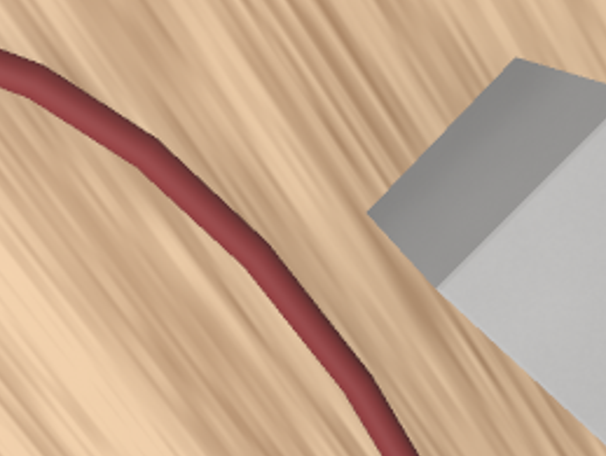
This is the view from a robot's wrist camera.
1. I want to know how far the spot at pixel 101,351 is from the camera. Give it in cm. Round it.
About 23 centimetres.
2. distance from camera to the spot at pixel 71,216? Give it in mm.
About 226 millimetres.
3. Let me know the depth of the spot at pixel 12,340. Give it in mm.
About 230 millimetres.
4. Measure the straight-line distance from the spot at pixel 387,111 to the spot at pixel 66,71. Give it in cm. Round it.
About 6 centimetres.
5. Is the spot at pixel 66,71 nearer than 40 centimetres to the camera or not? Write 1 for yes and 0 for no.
1
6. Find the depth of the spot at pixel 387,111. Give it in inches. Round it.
About 9 inches.
